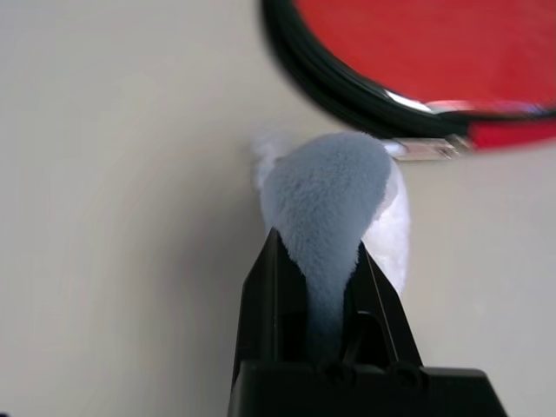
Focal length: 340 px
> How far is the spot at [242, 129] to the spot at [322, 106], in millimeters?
about 48 millimeters
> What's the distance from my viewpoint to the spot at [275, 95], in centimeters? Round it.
about 20 centimeters
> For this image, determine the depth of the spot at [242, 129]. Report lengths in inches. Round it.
about 8 inches
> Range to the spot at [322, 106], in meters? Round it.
about 0.20 meters
